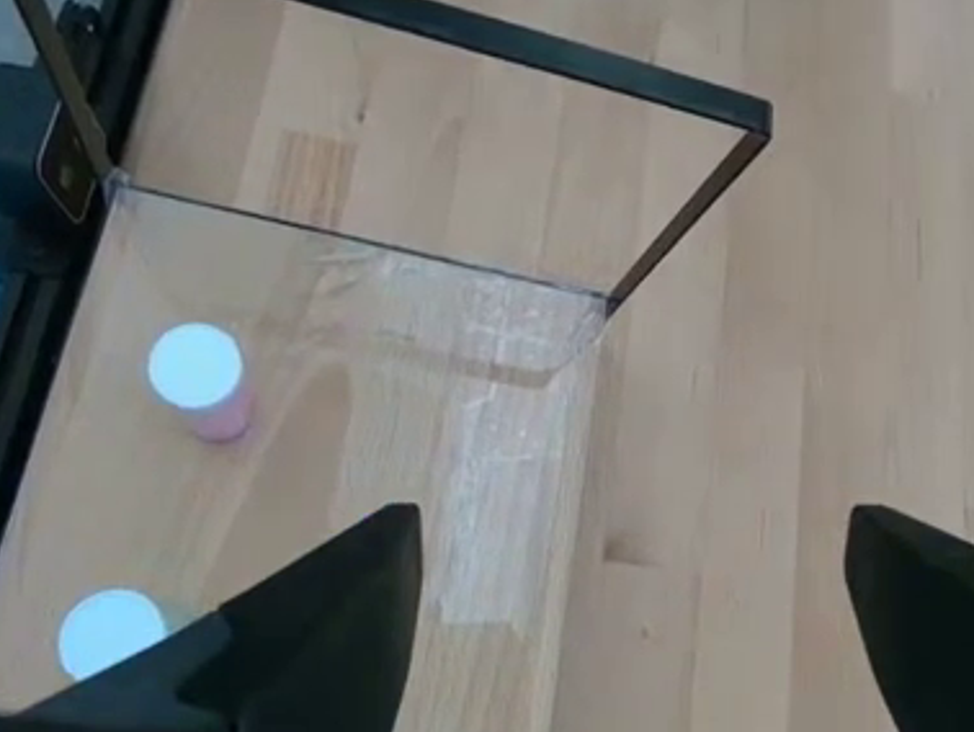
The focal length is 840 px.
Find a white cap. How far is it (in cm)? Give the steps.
Position in the image: (197, 367)
Opposite edges: (148, 366), (243, 366)
Apparent span = 243 − 148 = 95 px
Physical span ≈ 2.7 cm
Depth = focal length × physical span ÷ apparent span = 840 × 2.7 ÷ 95 = 23.9 cm
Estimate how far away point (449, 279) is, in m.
0.340
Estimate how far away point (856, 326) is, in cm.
43.7
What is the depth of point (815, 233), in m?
0.445
